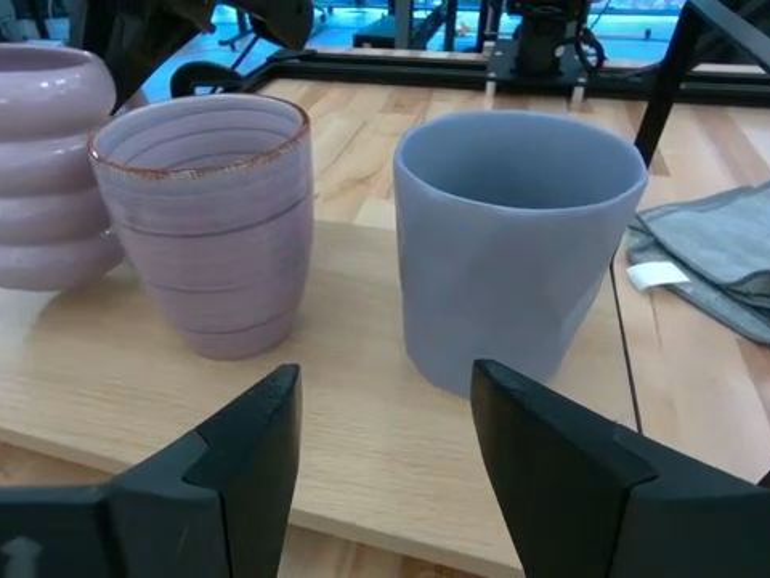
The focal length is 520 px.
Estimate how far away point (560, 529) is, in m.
0.072
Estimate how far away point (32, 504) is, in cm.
3.5
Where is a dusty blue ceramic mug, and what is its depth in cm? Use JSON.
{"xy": [520, 183], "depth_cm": 23.1}
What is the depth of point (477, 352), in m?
0.208
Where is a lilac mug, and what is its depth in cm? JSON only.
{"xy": [207, 207], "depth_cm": 18.4}
